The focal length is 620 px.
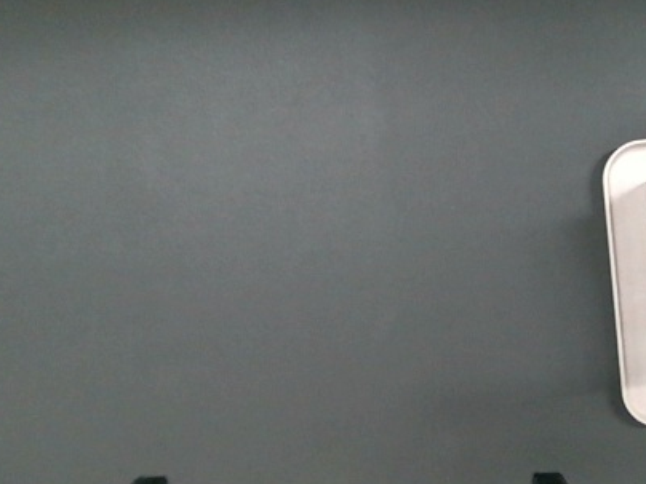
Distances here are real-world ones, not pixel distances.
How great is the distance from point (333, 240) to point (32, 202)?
0.862 ft

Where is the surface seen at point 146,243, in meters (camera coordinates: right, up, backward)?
(-0.152, -0.002, -0.562)

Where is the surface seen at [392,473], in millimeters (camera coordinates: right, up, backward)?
(64, -213, -556)

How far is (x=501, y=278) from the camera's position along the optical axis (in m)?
0.529

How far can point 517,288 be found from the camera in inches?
20.76

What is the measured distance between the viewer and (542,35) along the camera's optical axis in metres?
0.503

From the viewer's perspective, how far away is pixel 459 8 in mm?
510

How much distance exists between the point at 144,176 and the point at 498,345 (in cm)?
34.1

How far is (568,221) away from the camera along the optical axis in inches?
20.28

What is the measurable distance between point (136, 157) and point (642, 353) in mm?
471

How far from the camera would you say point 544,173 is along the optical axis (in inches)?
20.24

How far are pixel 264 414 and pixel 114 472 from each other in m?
0.152

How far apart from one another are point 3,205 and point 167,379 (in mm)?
206

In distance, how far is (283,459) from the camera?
0.567 m

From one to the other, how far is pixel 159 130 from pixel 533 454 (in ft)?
1.433

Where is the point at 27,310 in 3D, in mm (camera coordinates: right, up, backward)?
(-261, -62, -579)

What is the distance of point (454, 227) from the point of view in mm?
529

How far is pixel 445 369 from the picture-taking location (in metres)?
0.542
